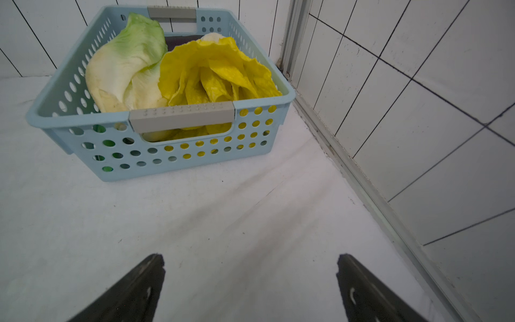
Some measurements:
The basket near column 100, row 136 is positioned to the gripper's left.
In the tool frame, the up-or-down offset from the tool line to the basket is 41 millimetres up.
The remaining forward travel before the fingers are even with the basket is 70 millimetres.
